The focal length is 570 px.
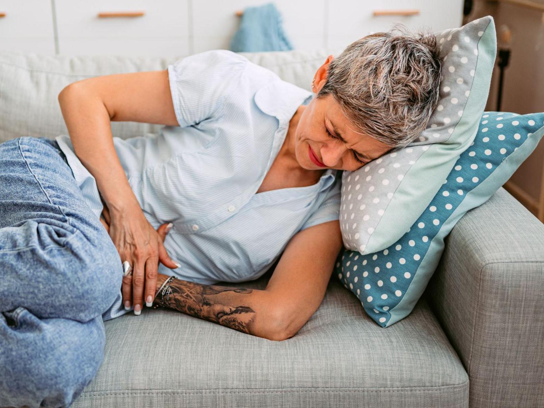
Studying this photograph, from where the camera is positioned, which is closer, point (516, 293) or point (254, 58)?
point (516, 293)

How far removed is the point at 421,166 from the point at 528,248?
0.24m

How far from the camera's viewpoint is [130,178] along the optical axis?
1.39 meters

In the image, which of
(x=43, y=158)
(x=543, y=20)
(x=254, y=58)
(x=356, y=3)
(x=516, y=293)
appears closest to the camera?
(x=516, y=293)

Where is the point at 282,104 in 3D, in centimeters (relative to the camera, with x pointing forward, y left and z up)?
(137, -3, 24)

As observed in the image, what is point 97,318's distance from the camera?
3.54 feet

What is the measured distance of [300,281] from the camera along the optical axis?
126cm

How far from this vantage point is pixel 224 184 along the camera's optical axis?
1333mm

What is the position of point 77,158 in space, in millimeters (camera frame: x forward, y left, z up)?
(1356, 467, 108)

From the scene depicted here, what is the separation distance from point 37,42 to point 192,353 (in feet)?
7.16

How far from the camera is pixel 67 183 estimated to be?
122 centimetres

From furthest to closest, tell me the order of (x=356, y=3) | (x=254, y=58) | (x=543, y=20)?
(x=356, y=3) > (x=543, y=20) > (x=254, y=58)

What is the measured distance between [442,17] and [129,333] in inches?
92.2

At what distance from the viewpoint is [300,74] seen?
64.1 inches

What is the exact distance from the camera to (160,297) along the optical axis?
1250mm

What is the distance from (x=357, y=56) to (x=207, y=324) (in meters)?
0.62

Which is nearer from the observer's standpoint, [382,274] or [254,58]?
[382,274]

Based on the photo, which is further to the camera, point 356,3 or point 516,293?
point 356,3

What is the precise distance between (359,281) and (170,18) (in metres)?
1.98

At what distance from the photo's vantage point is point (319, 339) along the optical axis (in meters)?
1.13

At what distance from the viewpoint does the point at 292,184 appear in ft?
4.57

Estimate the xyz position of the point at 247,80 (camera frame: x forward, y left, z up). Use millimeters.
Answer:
(1369, 58, 294)

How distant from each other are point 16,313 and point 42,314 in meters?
0.04
